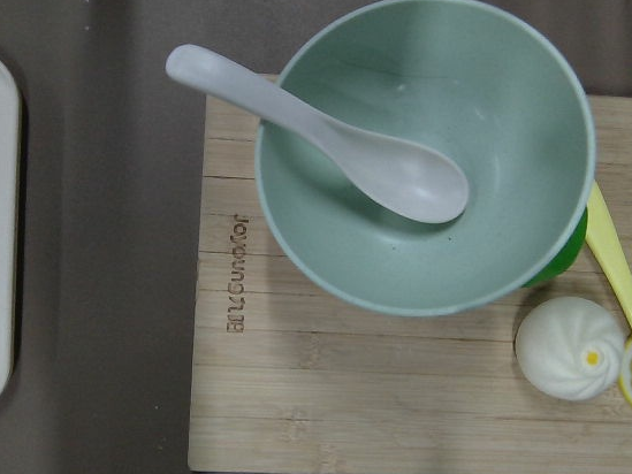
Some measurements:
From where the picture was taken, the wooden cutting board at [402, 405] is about 326 mm away.
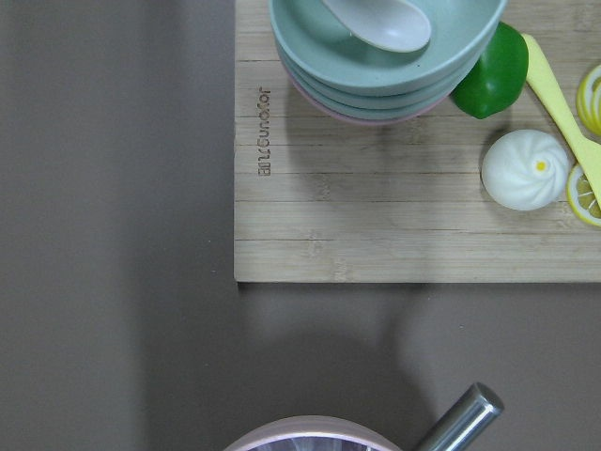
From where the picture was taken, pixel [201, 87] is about 360 mm away.
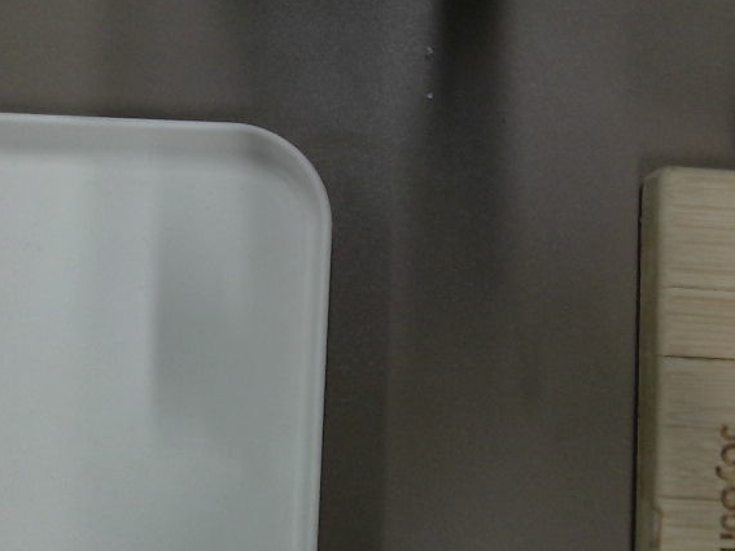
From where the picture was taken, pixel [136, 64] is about 217 mm away.
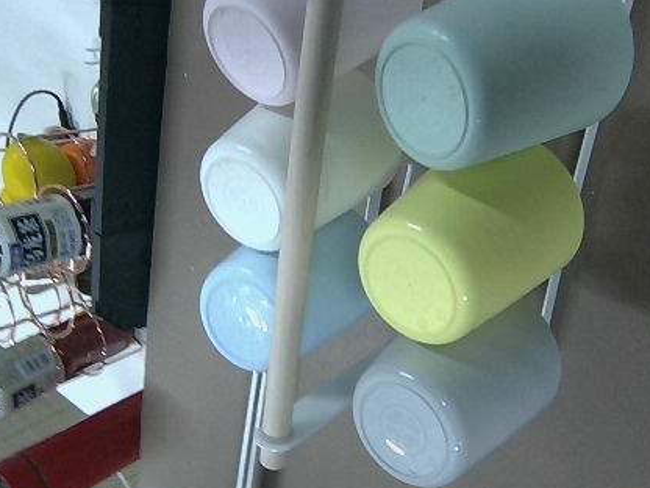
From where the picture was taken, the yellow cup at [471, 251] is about 269 mm away.
